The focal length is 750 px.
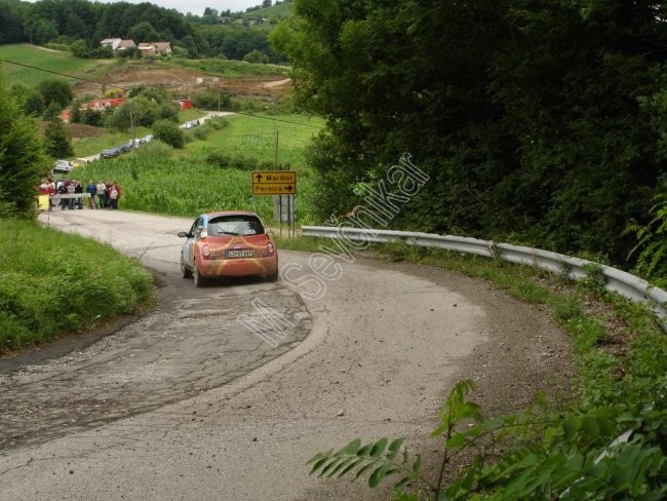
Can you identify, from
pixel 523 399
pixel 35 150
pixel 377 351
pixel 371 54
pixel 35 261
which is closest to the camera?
pixel 523 399

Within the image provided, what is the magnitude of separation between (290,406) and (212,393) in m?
1.02

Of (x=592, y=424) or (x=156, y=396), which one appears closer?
(x=592, y=424)

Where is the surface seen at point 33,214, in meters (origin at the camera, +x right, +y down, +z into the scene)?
(-10.58, -1.28, 26.27)

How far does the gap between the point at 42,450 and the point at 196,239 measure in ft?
34.8

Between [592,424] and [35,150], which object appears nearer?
[592,424]

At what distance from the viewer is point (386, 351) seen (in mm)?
9211

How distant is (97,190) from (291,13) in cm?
2832

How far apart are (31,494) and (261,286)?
10318 millimetres

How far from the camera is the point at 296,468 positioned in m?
5.58

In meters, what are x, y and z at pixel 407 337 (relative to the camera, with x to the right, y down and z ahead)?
(0.99, 1.15, 9.91)

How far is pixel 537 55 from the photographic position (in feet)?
53.3

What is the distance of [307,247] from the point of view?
22.1m

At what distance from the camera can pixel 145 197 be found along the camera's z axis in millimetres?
48125

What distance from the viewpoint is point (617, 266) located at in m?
13.2

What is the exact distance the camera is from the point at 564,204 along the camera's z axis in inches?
583

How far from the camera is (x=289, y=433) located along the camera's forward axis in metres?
6.38

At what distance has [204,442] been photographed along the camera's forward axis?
6.21 metres

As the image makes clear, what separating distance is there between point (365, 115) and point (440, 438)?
16.9 metres

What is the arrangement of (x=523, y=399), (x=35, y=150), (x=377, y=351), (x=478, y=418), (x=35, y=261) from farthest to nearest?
(x=35, y=150) > (x=35, y=261) > (x=377, y=351) > (x=523, y=399) > (x=478, y=418)

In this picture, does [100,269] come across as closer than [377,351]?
No

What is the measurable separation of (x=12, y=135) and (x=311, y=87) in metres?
9.99

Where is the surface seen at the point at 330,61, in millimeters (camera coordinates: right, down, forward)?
(-73, -5371, 21141)
